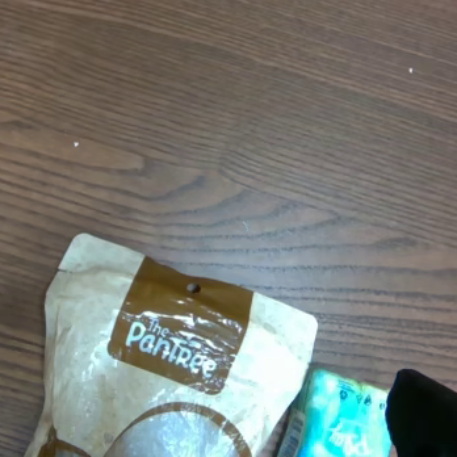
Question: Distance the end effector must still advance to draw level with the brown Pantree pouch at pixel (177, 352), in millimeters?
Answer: 108

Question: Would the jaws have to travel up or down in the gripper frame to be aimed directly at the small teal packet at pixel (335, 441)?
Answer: down

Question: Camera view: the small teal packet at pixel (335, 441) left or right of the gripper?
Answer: right

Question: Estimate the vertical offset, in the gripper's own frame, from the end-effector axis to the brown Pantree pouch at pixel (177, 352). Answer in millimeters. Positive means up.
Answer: -84

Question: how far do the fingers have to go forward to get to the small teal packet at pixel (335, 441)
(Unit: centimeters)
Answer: 8.6

